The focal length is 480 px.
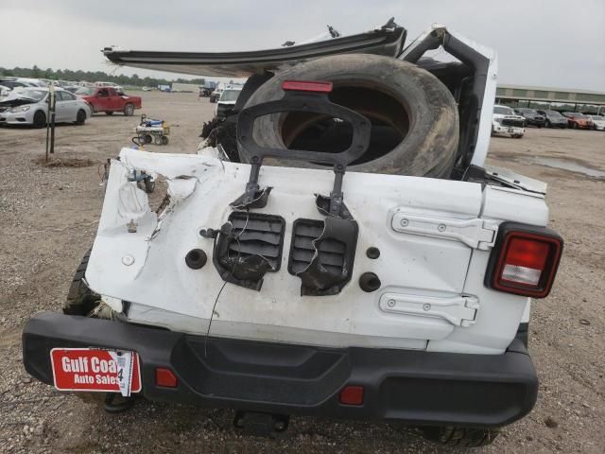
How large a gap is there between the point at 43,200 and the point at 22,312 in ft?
12.4

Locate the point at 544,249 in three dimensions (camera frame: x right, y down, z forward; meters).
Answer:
(0.88, 0.08, 1.76)

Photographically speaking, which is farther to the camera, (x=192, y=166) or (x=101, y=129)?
(x=101, y=129)

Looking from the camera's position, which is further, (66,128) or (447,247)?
(66,128)

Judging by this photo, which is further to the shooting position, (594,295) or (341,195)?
(594,295)

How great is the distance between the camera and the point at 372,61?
2.47 m

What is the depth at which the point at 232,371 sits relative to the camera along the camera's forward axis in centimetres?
190

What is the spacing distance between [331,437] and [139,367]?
1.11 m

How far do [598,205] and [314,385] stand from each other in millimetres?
8882

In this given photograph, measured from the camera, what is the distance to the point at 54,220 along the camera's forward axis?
5.84 meters

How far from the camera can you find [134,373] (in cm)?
186

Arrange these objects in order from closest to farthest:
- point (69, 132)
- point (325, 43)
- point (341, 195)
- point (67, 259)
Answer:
point (341, 195) < point (325, 43) < point (67, 259) < point (69, 132)

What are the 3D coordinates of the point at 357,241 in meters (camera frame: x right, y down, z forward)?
(0.20, 0.05, 1.78)

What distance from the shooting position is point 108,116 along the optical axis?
23953 millimetres

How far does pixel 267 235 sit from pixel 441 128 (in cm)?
99

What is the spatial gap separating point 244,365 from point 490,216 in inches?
43.2

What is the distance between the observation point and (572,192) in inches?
402

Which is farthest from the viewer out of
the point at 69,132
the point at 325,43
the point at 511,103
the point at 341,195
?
the point at 511,103

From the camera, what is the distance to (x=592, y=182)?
11984mm

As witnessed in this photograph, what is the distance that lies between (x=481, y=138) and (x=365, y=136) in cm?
108

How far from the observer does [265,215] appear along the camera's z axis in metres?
1.80

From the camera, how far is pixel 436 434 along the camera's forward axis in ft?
7.56

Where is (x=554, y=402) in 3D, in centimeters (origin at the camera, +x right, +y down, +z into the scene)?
(151, 105, 290)
